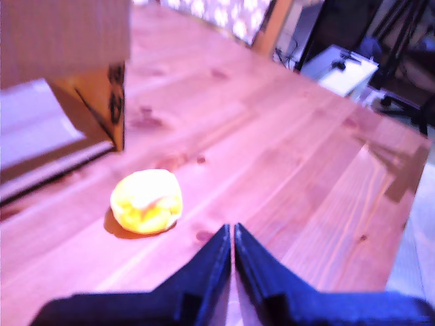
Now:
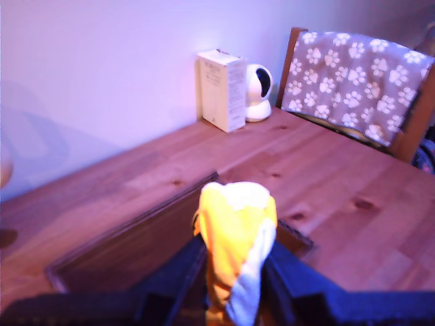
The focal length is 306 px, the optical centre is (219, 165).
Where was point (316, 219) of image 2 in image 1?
[173, 73]
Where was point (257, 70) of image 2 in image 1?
out of view
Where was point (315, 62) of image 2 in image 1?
out of view
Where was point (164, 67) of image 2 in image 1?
out of view
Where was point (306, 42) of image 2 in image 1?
out of view
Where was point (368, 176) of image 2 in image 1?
[228, 57]
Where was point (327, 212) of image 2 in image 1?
[185, 71]
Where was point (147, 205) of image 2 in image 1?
out of view
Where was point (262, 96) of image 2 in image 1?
out of view
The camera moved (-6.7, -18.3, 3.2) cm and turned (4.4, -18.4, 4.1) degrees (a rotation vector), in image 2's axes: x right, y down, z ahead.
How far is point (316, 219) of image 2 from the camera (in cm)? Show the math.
Match in image 1: (173, 73)
Lens distortion: small
Without the rotation = (173, 73) rotated by (-4.4, 18.4, -4.1) degrees = (266, 98)
Shift in y = 98 - 219 = -121 px
Pixels from centre = 98 - 165 = -67 px
Depth = (focal length * move down - pixels from centre * move ahead) / shift = (306 * (-18.3) - (-67) * 3.2) / (-121) = (-5599.8 - (-214.4)) / (-121) = -5385.4 / (-121) = 44.5 cm
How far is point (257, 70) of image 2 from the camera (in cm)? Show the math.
Match in image 1: out of view, so can't triangulate
Depth ~ 61.7 cm
